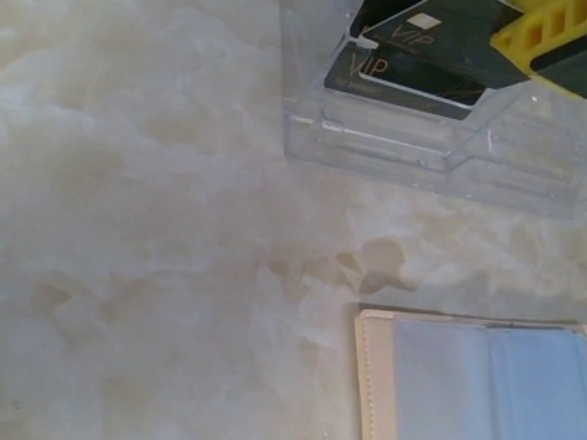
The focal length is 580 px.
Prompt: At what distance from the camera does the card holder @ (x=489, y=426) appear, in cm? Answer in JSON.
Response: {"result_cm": 27.6}

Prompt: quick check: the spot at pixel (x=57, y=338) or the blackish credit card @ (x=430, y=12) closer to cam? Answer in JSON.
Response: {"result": "spot at pixel (x=57, y=338)"}

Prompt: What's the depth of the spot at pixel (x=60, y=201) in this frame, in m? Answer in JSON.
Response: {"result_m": 0.214}

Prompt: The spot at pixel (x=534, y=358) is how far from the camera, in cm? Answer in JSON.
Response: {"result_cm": 30.8}

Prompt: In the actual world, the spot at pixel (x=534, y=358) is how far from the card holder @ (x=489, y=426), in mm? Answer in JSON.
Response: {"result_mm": 52}

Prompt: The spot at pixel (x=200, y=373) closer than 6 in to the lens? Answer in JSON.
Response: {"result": false}

